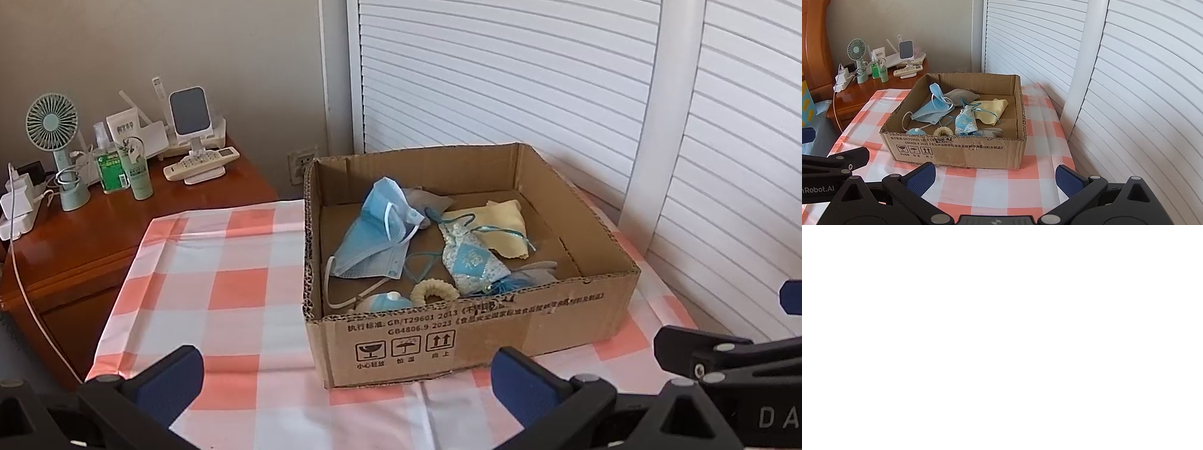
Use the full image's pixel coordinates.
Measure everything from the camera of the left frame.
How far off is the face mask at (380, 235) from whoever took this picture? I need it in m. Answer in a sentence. In this image, the depth of the face mask at (380, 235) is roughly 0.424 metres.
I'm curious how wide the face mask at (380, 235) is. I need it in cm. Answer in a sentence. The face mask at (380, 235) has a width of 6.2 centimetres.
